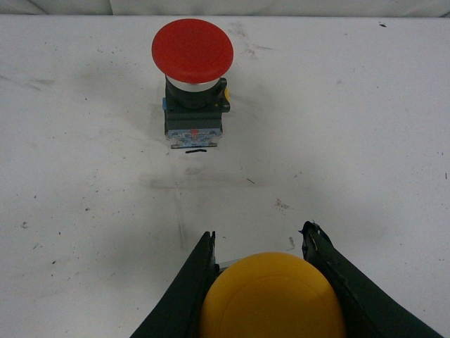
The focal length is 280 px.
What would you say the width of the red button at (191, 49) is?
Roughly 4 centimeters
Tell me the distance between the camera and the red button at (191, 49).
Roughly 13 centimeters
